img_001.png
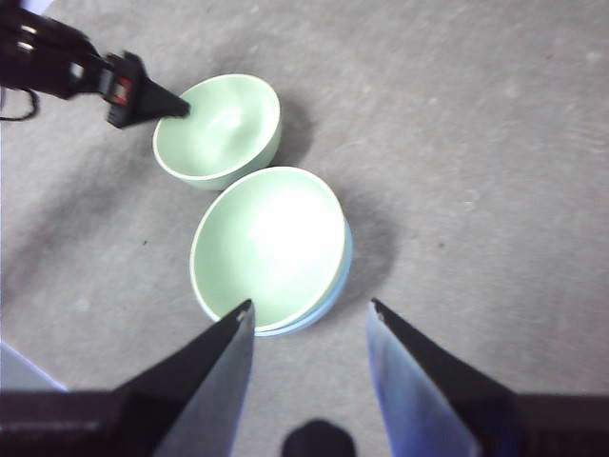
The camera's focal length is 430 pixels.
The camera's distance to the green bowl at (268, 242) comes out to four hundred two millimetres.
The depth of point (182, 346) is three hundred ninety-two millimetres.
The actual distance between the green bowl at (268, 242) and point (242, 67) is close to two hundred seventy-five millimetres.
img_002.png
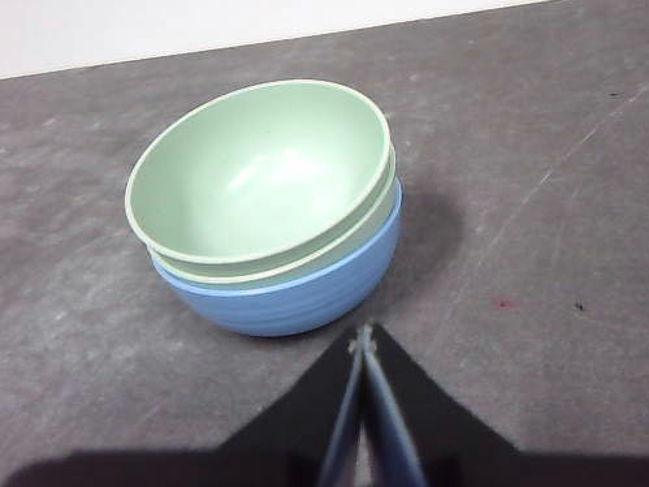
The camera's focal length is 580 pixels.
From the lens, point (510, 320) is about two hundred ninety-one millimetres away.
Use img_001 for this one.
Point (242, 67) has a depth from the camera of five hundred fifty-seven millimetres.
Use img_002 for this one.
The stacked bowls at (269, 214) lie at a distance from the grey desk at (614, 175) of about two hundred twenty-four millimetres.
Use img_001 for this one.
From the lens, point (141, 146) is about five hundred thirty-two millimetres away.
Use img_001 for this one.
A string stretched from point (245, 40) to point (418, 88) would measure two hundred fifty-five millimetres.
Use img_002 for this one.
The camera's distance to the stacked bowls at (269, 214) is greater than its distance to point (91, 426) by seventy-nine millimetres.
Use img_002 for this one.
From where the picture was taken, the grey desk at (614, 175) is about three hundred sixty-seven millimetres away.
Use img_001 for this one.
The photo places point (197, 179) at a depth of four hundred six millimetres.
